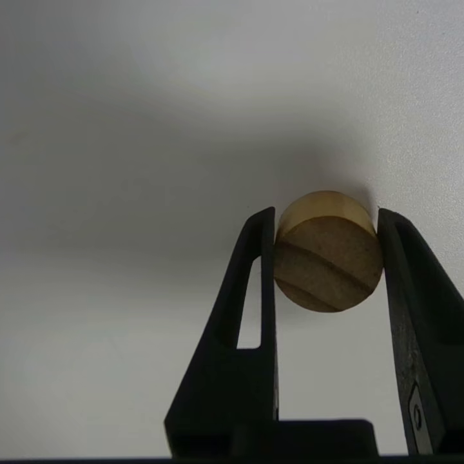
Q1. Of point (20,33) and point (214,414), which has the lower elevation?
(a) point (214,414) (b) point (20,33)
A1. b

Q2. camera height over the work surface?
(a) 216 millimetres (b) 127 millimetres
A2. b

